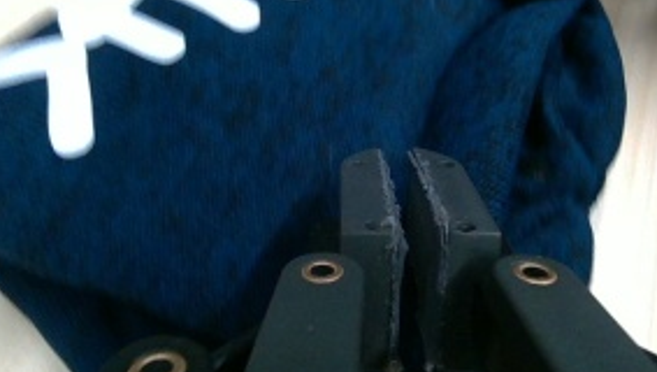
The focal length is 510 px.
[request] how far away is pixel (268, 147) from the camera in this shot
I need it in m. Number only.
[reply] 0.107
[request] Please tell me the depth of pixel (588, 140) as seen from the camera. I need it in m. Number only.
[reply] 0.153
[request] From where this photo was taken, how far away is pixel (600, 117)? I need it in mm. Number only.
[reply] 159
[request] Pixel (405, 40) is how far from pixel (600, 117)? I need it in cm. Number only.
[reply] 7.0
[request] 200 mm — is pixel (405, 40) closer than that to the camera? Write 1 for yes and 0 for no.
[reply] 1
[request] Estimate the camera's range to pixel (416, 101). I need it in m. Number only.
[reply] 0.136
